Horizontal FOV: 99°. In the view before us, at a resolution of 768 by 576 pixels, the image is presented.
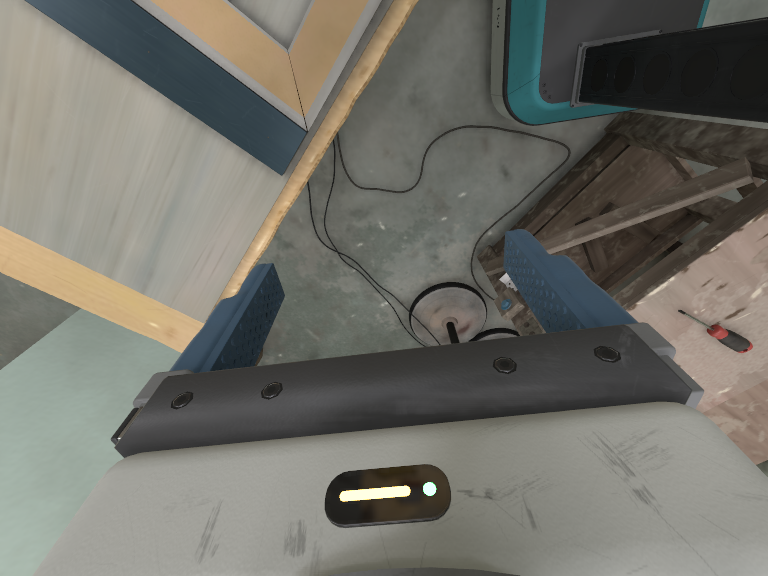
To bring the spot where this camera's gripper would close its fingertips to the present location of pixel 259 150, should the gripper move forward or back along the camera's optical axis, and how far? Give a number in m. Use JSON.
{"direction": "forward", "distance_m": 0.201}

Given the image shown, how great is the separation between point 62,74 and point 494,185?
3.726ft

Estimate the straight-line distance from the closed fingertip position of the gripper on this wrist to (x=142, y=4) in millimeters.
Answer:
358

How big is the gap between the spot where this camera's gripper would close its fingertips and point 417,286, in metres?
1.27

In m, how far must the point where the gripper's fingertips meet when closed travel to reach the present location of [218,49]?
0.31

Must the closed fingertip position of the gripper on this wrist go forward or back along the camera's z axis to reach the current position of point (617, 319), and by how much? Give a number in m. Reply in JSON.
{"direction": "back", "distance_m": 0.070}

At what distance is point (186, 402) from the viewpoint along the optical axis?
73 millimetres

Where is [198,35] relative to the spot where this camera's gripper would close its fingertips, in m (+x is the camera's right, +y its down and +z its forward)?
(-0.178, -0.227, 0.150)

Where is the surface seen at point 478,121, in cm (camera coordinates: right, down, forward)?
(30.9, -54.5, 108.6)

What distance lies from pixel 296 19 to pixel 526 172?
105.2 centimetres

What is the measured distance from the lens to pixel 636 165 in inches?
42.46

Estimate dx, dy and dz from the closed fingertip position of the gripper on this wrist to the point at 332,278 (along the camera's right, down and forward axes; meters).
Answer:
(-0.219, -0.029, 1.232)

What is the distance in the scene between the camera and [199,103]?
1.116ft

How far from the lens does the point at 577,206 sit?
114.9 centimetres

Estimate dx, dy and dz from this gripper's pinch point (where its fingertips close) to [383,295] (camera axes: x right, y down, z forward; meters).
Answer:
(-0.005, 0.044, 1.280)

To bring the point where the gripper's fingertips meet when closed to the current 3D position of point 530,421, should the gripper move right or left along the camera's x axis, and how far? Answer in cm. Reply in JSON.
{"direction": "right", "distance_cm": 2.3}

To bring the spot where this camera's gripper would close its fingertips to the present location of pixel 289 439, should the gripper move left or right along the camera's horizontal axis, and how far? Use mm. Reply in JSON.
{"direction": "left", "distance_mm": 20}

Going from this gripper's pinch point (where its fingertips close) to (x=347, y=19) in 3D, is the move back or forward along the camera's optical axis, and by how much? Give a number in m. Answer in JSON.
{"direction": "forward", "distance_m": 0.145}

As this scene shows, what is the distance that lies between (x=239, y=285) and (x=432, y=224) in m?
0.92

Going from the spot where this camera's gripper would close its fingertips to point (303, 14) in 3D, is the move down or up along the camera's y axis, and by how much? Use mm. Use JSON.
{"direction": "up", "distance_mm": 247}
